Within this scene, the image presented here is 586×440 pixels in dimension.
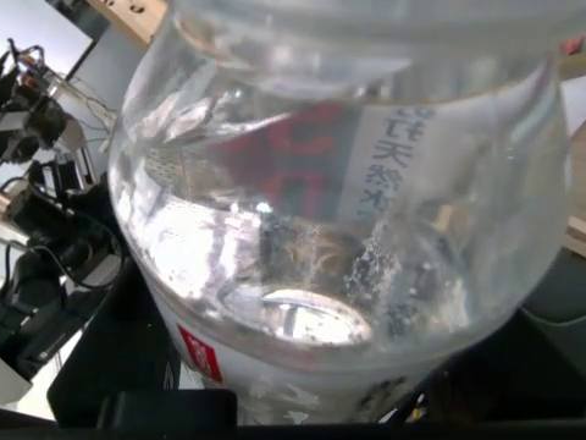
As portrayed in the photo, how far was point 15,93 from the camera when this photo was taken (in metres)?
1.639

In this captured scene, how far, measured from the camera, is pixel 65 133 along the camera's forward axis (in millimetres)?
1845

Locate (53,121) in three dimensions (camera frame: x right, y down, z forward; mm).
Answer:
(-1124, -462, 1765)

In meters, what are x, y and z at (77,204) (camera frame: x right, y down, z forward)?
(-0.314, -0.022, 0.554)

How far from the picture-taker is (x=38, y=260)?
55.1 centimetres

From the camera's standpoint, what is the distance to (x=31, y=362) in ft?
1.993

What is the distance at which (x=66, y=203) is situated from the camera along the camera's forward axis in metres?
0.550

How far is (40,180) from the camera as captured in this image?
0.543 m

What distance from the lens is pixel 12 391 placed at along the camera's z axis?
598 millimetres

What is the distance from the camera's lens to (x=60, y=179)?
546 millimetres

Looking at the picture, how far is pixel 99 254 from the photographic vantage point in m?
0.574
